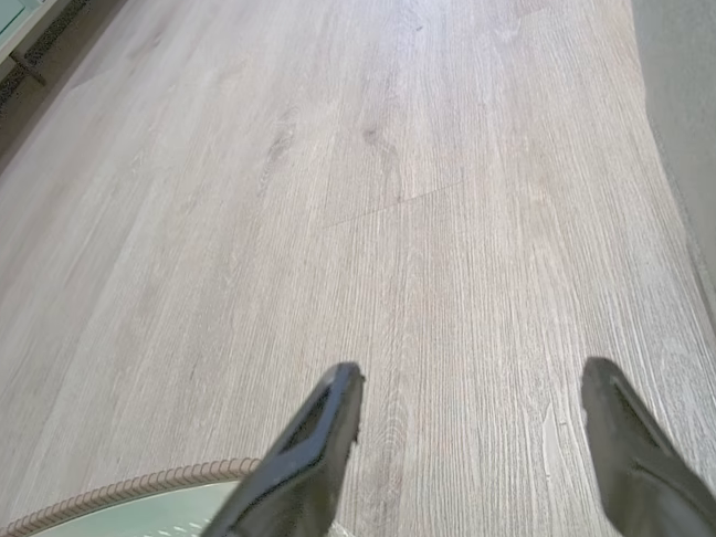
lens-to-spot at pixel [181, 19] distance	1554 mm
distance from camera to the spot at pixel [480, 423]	417 mm
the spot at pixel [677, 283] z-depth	394 mm
